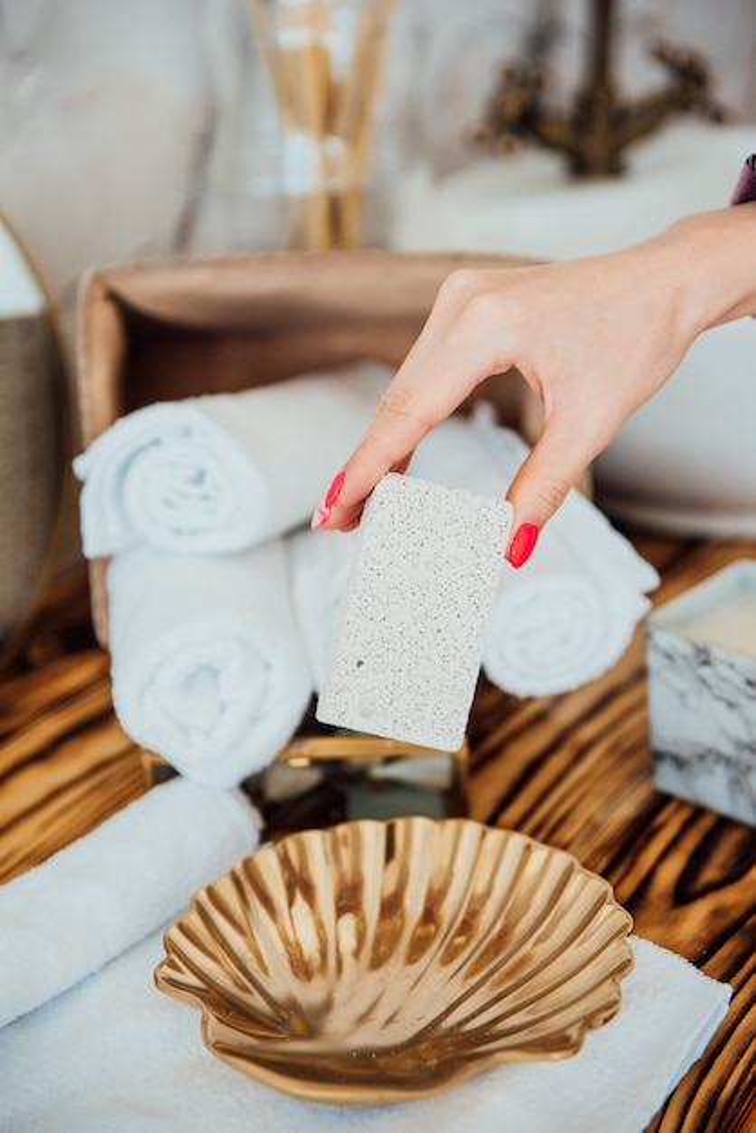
From the camera, how far is the folded white towel at x=223, y=462? Looks like 75.8 cm.
Figure out the depth difference between point x=313, y=93 and the closer speckled pumice stone at x=415, y=614 41.2 cm behind.
Which object, the scalloped gold dish at x=398, y=958 or point x=272, y=447, has more distance to the camera? Looks like point x=272, y=447.
Can you tell how far point x=677, y=809 is from the camera? It's about 76.0 cm away.
how far away is point x=221, y=851 from the camera in this shot Estimated at 71.2 cm.
